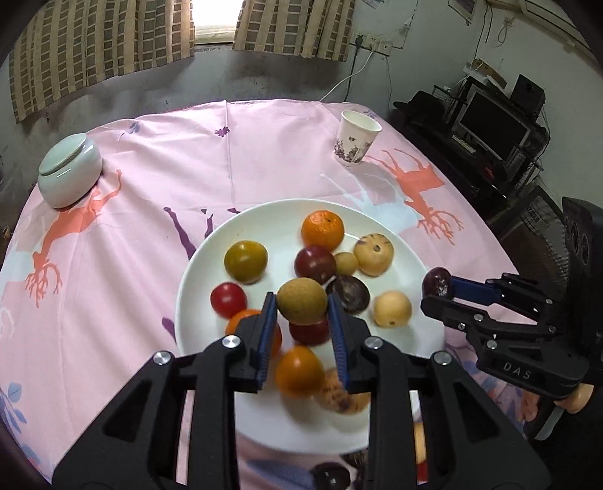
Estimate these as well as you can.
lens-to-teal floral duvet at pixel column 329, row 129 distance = no teal floral duvet in view
camera distance the spot at pixel column 266, row 186 minus the dark red plum at pixel column 315, row 263 = 10.8 cm
the spot at pixel column 273, row 283 / the spot at pixel column 240, row 163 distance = 21.1 cm
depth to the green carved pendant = not in view
white plate pixel = column 196, row 283
depth reading for the paper cup = 33.7 cm
the orange mandarin at pixel column 323, row 231 distance from lens = 23.3 cm
